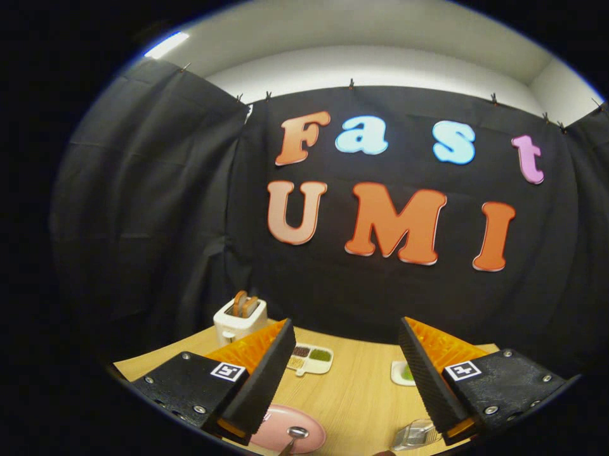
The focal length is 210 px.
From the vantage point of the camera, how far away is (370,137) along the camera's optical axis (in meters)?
0.81

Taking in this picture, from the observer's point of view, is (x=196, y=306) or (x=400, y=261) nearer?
(x=400, y=261)

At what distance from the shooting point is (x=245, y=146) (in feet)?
3.83

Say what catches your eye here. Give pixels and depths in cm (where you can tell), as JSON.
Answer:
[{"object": "metal spoon", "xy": [295, 435]}, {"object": "white divided tray", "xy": [311, 358], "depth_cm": 53.4}, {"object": "wire cutlery holder", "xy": [415, 434]}, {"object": "small white dish", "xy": [403, 373], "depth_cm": 42.3}, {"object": "white toaster", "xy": [240, 323], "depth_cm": 50.6}]

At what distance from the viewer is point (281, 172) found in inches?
39.93

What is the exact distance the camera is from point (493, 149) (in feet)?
1.76

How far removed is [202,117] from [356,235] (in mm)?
1191

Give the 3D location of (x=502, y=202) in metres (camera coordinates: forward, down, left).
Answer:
(0.519, -0.127, -0.741)

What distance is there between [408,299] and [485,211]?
501 mm

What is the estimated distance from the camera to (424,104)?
0.69m

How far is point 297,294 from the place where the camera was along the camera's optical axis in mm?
922

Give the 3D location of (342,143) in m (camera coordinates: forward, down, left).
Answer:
(0.867, -0.445, -0.157)

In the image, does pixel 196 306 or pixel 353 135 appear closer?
pixel 353 135

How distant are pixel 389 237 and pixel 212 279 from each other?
3.070 ft

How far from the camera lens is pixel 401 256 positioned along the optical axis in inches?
27.85

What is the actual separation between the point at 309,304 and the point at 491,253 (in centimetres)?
81.5

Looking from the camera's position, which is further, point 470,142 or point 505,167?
point 470,142

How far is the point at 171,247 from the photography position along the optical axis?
90.0cm
